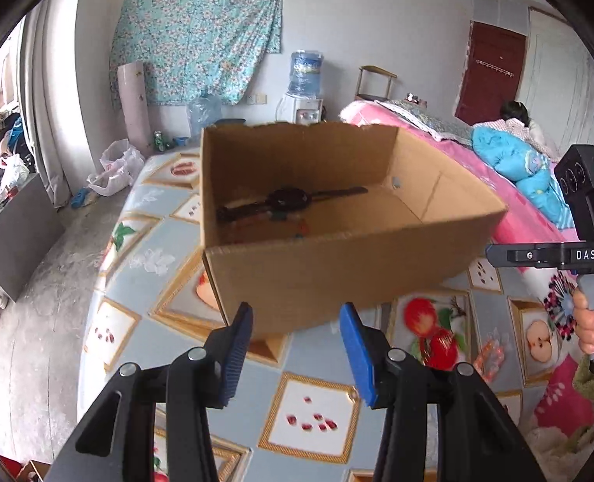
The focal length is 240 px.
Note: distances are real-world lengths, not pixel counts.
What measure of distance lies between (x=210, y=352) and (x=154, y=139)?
195.4cm

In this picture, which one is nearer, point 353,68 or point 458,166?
point 458,166

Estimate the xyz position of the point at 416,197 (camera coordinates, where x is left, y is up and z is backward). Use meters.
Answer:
(-0.182, 0.067, -0.328)

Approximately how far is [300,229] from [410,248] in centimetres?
15.5

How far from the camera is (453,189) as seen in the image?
25.6 cm

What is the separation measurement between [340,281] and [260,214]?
17.3 centimetres

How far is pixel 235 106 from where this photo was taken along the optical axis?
1.670 meters

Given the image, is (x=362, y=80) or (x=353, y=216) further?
(x=362, y=80)

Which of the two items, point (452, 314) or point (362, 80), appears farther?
point (362, 80)

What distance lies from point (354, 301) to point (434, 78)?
2888 millimetres

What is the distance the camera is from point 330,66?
1617mm

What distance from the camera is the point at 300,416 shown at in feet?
0.465

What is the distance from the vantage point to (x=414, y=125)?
2.180 feet

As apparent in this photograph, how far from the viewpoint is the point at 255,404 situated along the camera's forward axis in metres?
0.146

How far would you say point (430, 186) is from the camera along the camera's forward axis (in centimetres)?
29.6

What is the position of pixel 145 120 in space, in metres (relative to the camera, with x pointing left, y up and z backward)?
(1.098, 0.900, -1.331)

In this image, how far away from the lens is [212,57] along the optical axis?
1317mm
